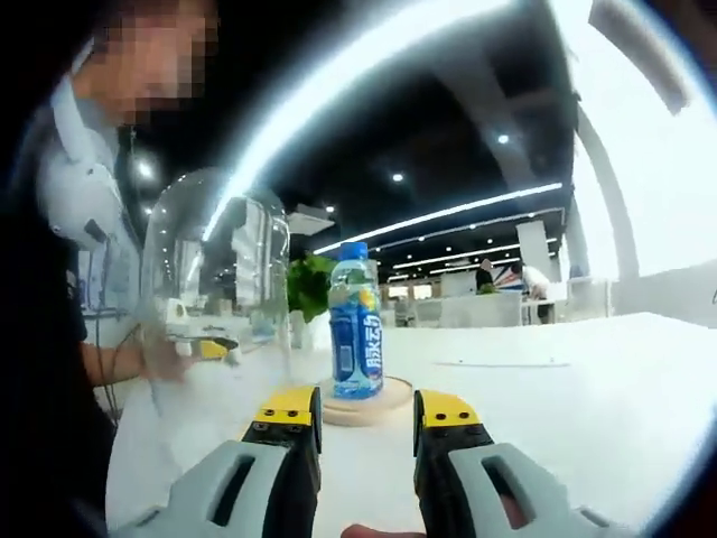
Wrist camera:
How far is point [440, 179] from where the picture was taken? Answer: 3201 mm
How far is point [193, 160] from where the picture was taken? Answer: 2243 mm
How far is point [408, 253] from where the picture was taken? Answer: 5434 mm
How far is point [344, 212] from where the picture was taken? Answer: 4113 mm
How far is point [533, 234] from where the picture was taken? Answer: 4205 mm
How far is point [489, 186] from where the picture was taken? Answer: 3232 mm
